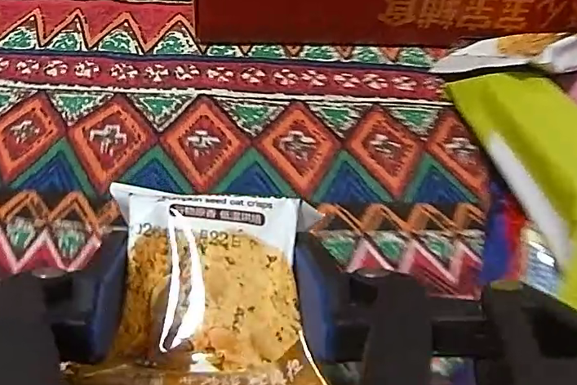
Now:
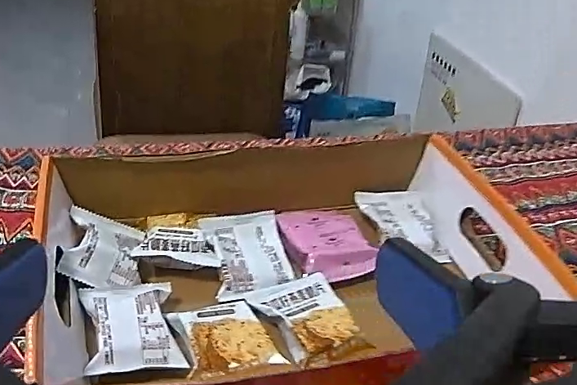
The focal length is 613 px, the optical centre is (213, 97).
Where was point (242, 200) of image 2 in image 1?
out of view
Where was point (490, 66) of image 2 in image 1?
out of view
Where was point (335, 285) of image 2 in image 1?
out of view
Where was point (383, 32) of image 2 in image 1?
out of view
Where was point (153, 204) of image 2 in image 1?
out of view
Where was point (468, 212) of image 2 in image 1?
out of view
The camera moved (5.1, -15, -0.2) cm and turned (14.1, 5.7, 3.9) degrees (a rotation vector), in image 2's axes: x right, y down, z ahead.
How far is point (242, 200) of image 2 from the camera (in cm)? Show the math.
Same point in image 1: out of view, so can't triangulate
Depth by eye ≈ 48.3 cm
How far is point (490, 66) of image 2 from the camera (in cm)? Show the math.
Same point in image 1: out of view, so can't triangulate
Depth by eye ≈ 127.3 cm
